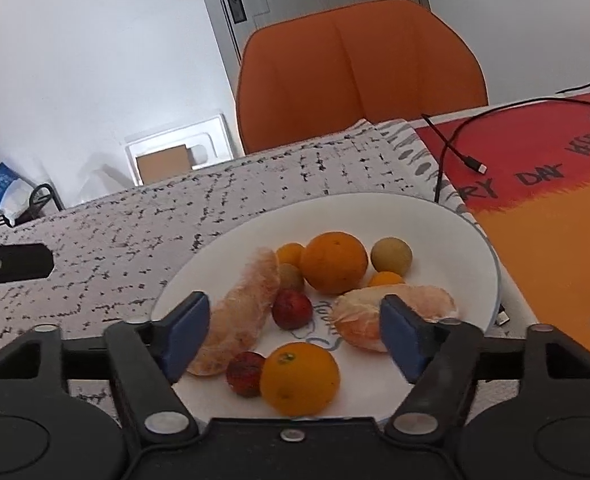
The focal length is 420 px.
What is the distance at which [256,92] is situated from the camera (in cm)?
71.0

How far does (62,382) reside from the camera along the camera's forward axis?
67 millimetres

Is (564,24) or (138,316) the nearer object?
(138,316)

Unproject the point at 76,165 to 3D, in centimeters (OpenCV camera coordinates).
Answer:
(-103.3, -33.4, 178.9)

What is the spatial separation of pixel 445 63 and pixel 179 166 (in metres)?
1.306

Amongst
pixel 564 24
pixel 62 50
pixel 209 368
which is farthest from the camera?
pixel 62 50

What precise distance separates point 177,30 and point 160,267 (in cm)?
148.3

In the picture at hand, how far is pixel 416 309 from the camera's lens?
0.211 m

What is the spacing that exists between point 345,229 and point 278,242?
0.163 feet

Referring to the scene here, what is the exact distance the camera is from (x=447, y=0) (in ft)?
4.262

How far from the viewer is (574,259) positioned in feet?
0.808

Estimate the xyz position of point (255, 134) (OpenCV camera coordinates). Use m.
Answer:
(-0.068, -0.180, 0.709)

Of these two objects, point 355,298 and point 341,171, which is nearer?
point 355,298

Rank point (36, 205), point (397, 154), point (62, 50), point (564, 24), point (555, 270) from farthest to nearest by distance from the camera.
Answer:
point (36, 205), point (62, 50), point (564, 24), point (397, 154), point (555, 270)

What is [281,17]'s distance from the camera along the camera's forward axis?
150.6 centimetres

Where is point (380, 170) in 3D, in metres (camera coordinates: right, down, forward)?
(0.087, -0.070, 0.418)

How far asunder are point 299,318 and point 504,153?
0.290 meters

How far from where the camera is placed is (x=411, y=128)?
18.60 inches

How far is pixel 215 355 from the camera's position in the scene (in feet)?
0.731

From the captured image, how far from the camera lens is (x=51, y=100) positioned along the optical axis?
5.337ft

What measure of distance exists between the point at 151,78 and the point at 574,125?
162.3 cm

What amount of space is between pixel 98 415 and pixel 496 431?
2.37 inches
